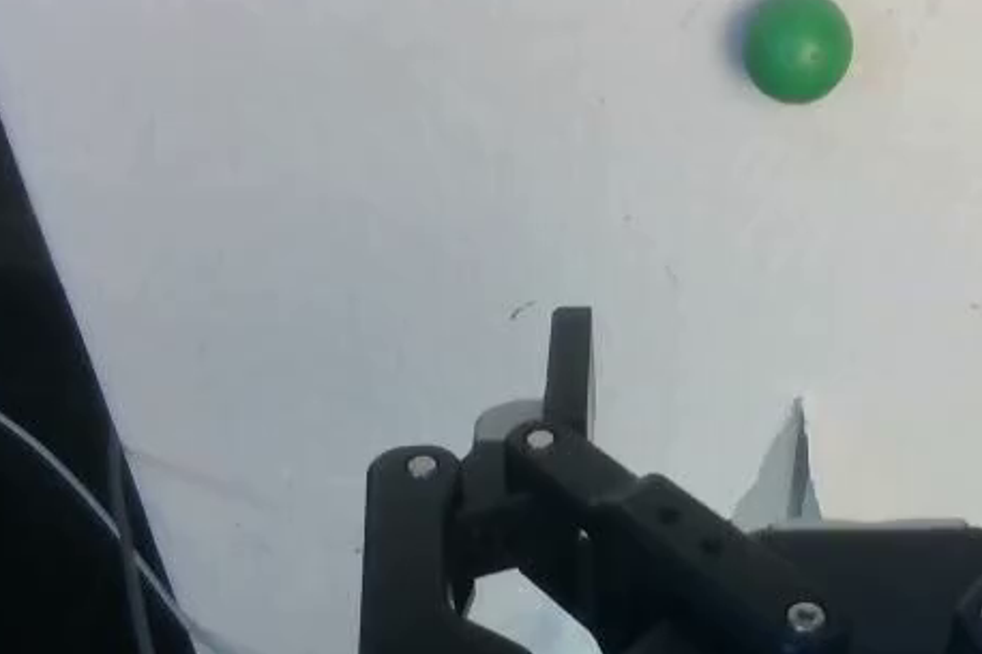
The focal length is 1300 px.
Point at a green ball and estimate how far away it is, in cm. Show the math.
Pixel: (796, 50)
Opposite edges: (745, 46), (852, 46)
Size in the image = 852 - 745 = 107 px
Physical size ~ 4.2 cm
Distance from the camera = focal length * physical size / size in the image = 1300 * 4.2 / 107 = 51.0 cm
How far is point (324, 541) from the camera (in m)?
0.783
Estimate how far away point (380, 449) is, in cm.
72.7
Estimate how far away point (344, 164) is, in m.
0.598
